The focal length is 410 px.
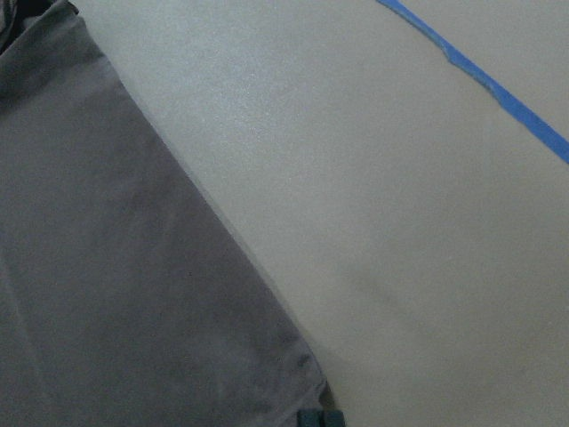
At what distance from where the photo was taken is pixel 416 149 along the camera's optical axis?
23.4cm

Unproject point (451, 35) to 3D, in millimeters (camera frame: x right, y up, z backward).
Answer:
(102, 109, -253)

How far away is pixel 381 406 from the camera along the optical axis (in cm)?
19.7

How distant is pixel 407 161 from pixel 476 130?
0.043 meters

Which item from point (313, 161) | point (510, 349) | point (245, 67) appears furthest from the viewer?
point (245, 67)

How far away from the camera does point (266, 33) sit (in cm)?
27.2

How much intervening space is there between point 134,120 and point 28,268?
109mm

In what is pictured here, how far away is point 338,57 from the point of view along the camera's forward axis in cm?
26.0

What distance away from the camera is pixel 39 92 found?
281 millimetres

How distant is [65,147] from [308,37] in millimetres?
172

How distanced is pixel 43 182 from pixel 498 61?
0.288 m

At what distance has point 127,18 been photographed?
292 mm

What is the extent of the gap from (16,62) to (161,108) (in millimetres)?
120

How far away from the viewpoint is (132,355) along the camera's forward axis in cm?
22.0

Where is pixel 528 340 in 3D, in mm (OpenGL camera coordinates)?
(117, -62, -197)

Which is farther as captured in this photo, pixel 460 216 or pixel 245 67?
pixel 245 67

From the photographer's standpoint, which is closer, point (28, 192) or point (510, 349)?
point (510, 349)

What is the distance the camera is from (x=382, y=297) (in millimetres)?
212

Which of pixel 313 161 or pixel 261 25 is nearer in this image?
pixel 313 161

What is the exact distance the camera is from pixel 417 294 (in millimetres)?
211

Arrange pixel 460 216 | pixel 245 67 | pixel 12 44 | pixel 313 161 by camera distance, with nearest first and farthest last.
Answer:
pixel 460 216 < pixel 313 161 < pixel 245 67 < pixel 12 44

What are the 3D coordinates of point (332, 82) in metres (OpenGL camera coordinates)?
(0.029, 0.081, -0.255)

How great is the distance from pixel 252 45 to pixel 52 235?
0.565ft
